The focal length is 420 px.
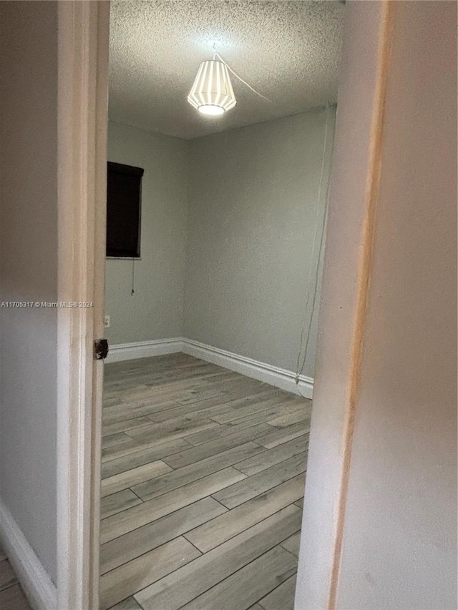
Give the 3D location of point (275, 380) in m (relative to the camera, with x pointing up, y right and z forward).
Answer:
(-0.68, 0.43, 3.80)

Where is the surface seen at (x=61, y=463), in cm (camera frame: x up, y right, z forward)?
(-47, -49, 123)

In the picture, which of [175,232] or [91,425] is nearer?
[91,425]

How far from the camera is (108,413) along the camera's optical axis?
2996mm

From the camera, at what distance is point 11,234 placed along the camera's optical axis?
1.46 meters

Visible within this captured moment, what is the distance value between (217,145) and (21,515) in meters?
3.66

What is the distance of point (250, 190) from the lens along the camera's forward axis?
392cm

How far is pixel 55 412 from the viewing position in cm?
126

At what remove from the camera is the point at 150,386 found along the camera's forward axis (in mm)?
3615

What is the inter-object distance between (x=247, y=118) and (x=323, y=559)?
3.58 m

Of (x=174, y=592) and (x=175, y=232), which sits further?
(x=175, y=232)

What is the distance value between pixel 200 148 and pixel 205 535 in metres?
3.71

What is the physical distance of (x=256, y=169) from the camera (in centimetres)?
384

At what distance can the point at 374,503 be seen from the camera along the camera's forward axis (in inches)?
26.6

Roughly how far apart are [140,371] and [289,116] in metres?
2.66

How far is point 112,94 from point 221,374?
8.47ft

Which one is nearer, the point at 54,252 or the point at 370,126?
the point at 370,126

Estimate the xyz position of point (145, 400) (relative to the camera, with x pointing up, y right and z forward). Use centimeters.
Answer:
(-75, -66, 330)

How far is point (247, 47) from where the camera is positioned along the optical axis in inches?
93.2

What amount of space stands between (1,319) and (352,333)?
1413 millimetres

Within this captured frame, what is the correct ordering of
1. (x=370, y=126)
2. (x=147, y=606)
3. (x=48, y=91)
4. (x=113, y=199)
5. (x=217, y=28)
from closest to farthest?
(x=370, y=126) < (x=48, y=91) < (x=147, y=606) < (x=217, y=28) < (x=113, y=199)

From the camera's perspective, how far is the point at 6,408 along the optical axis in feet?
5.25

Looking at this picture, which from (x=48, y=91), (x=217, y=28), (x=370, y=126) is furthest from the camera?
(x=217, y=28)
